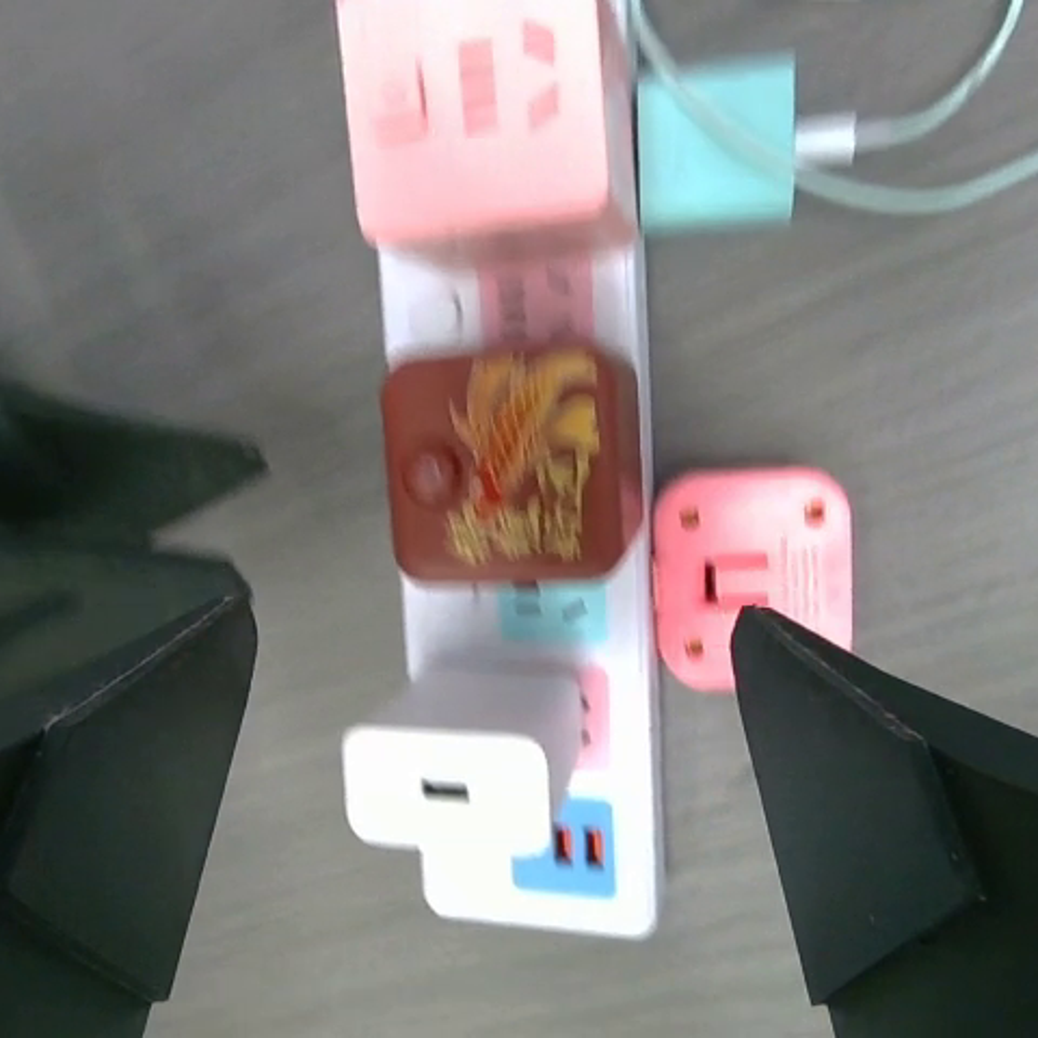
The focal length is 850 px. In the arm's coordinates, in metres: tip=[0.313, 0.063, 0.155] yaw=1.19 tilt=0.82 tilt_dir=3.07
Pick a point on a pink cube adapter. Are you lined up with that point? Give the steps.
Pink cube adapter: pixel (481, 109)
Going straight down, the gripper lands at: (556, 576)
Offset right in the image ≈ -0.018 m
Offset up in the image ≈ 0.104 m
Image right, in the arm's axes = (cos(yaw), sin(yaw)) = (cos(1.19), sin(1.19)) = (0.372, 0.928)
Image up, in the arm's axes = (-sin(yaw), cos(yaw)) = (-0.928, 0.372)
Move = offset right × image right + offset up × image up = -0.018 × (0.372, 0.928) + 0.104 × (-0.928, 0.372) = (-0.103, 0.022) m
New position = tip + move = (0.313, 0.063) + (-0.103, 0.022) = (0.210, 0.085) m
Distance to move = √((-0.103)² + 0.022²) = 0.105 m
Lined up (within 0.02 m)? 0.105 ≥ 0.02, so no
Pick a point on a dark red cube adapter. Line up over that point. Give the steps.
Dark red cube adapter: pixel (509, 466)
Going straight down, the gripper lands at: (556, 576)
Offset right in the image ≈ -0.011 m
Offset up in the image ≈ 0.026 m
Image right, in the arm's axes = (cos(yaw), sin(yaw)) = (cos(1.19), sin(1.19)) = (0.372, 0.928)
Image up, in the arm's axes = (-sin(yaw), cos(yaw)) = (-0.928, 0.372)
Move = offset right × image right + offset up × image up = -0.011 × (0.372, 0.928) + 0.026 × (-0.928, 0.372) = (-0.028, -0.001) m
New position = tip + move = (0.313, 0.063) + (-0.028, -0.001) = (0.285, 0.062) m
Distance to move = √((-0.028)² + (-0.001)²) = 0.028 m
Already lined up (within 0.02 m)? 0.028 ≥ 0.02, so no
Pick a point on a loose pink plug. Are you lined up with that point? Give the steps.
Loose pink plug: pixel (753, 574)
Going straight down, the gripper lands at: (556, 576)
Offset right in the image ≈ 0.042 m
Offset up in the image ≈ -0.008 m
Image right, in the arm's axes = (cos(yaw), sin(yaw)) = (cos(1.19), sin(1.19)) = (0.372, 0.928)
Image up, in the arm's axes = (-sin(yaw), cos(yaw)) = (-0.928, 0.372)
Move = offset right × image right + offset up × image up = 0.042 × (0.372, 0.928) + (-0.008) × (-0.928, 0.372) = (0.023, 0.036) m
New position = tip + move = (0.313, 0.063) + (0.023, 0.036) = (0.336, 0.099) m
Distance to move = √(0.023² + 0.036²) = 0.043 m
Lined up (within 0.02 m)? 0.043 ≥ 0.02, so no
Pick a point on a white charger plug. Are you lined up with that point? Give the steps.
White charger plug: pixel (459, 786)
Going straight down, the gripper lands at: (556, 576)
Offset right in the image ≈ -0.026 m
Offset up in the image ≈ -0.056 m
Image right, in the arm's axes = (cos(yaw), sin(yaw)) = (cos(1.19), sin(1.19)) = (0.372, 0.928)
Image up, in the arm's axes = (-sin(yaw), cos(yaw)) = (-0.928, 0.372)
Move = offset right × image right + offset up × image up = -0.026 × (0.372, 0.928) + (-0.056) × (-0.928, 0.372) = (0.042, -0.045) m
New position = tip + move = (0.313, 0.063) + (0.042, -0.045) = (0.355, 0.018) m
Distance to move = √(0.042² + (-0.045)²) = 0.062 m
Lined up (within 0.02 m)? 0.062 ≥ 0.02, so no
